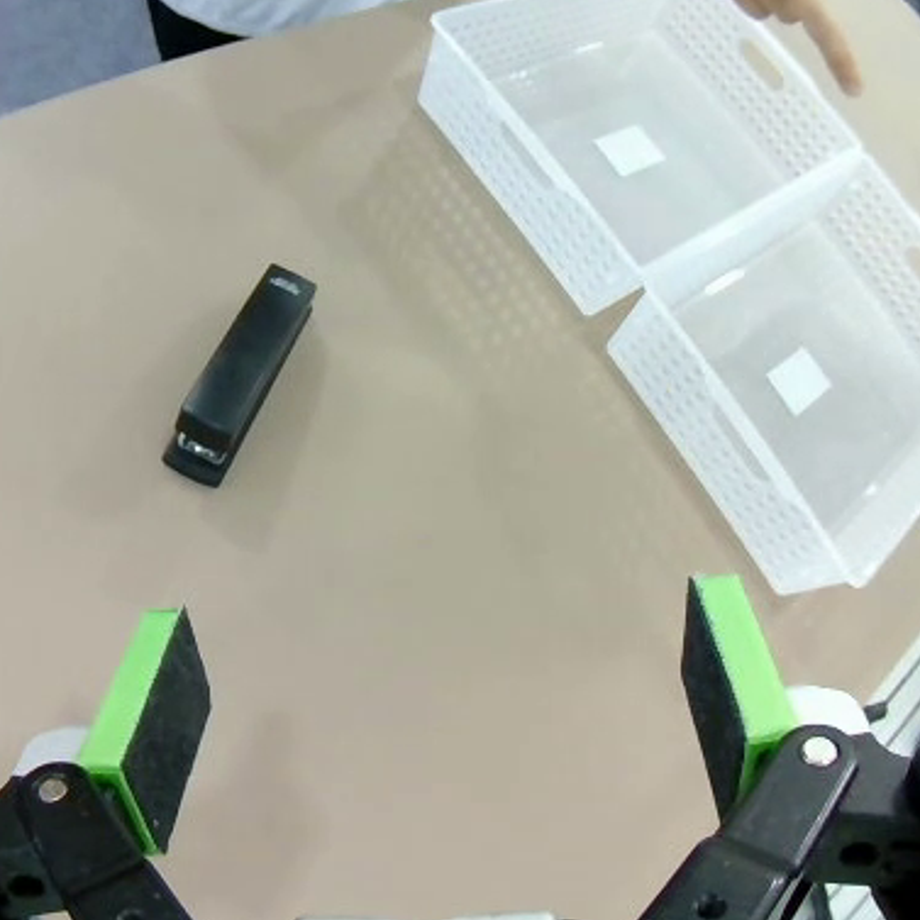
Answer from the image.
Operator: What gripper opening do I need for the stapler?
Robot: 3.2 centimetres
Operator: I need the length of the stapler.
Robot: 11.9 centimetres
